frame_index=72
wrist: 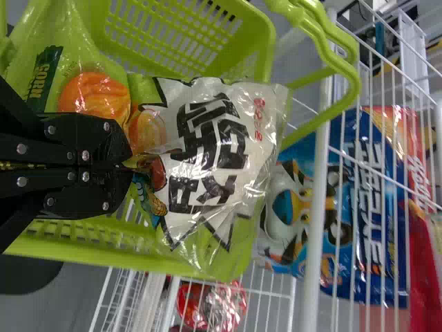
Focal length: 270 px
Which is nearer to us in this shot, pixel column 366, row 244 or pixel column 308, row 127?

pixel column 308, row 127

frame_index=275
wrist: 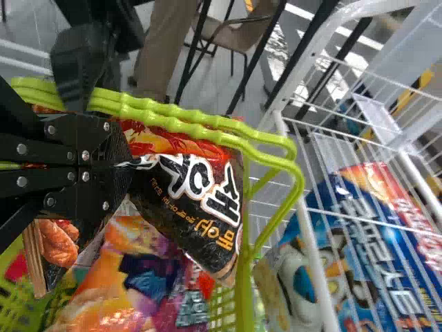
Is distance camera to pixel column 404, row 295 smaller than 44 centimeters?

yes

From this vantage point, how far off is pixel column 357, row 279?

37 centimeters

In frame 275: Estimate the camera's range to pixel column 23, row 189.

10 centimeters

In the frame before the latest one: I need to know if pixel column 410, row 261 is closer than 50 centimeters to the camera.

yes

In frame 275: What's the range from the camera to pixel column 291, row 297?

43 centimeters

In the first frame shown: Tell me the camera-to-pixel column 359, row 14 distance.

241 centimeters

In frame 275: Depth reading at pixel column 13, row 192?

9 centimeters

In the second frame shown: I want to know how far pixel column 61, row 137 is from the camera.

12 centimeters

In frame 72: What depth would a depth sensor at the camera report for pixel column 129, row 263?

24 centimeters

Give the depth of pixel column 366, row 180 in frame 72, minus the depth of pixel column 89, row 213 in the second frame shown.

23 centimeters

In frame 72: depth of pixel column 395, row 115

39 centimeters

